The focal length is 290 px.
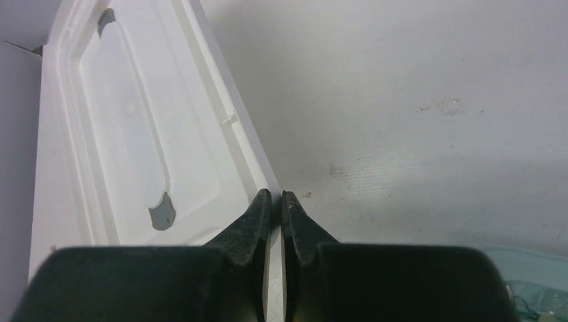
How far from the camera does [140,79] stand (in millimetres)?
230

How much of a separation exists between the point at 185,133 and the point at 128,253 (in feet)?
0.56

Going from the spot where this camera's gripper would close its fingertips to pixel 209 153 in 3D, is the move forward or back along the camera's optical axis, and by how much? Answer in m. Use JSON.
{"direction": "forward", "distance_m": 0.027}

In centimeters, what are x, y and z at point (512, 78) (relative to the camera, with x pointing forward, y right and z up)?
(25.1, 20.2, 7.1)

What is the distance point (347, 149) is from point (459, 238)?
12.6 centimetres

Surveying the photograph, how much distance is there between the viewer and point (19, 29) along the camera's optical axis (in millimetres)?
464

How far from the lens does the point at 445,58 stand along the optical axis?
0.891ft

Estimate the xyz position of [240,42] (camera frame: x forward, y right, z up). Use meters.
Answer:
(0.354, -0.051, 0.144)

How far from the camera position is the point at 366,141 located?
0.945ft

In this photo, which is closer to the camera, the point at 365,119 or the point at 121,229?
the point at 121,229

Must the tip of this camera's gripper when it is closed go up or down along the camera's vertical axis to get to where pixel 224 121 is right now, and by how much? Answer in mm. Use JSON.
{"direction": "up", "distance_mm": 40}

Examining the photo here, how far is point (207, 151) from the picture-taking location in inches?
6.99

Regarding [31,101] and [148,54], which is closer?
[148,54]

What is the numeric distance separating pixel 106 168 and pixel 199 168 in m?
0.14

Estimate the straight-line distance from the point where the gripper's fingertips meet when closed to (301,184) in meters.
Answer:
0.16

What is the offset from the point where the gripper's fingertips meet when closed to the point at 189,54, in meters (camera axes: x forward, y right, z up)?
(0.038, -0.057, 0.087)

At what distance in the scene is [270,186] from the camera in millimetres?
150

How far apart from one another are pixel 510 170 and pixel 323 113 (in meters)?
0.17

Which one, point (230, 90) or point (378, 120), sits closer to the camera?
point (230, 90)

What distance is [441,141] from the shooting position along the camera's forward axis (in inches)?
10.42

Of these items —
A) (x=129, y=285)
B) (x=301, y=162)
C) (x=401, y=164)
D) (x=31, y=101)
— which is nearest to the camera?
(x=129, y=285)

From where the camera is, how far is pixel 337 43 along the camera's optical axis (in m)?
0.31

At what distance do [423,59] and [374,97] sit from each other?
5.8 centimetres

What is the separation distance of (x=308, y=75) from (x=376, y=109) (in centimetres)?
8.3

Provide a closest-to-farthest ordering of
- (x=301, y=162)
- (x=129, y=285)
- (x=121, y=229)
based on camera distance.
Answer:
(x=129, y=285), (x=121, y=229), (x=301, y=162)

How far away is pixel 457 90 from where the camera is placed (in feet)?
0.87

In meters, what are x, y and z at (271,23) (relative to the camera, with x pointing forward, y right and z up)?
(0.341, -0.012, 0.161)
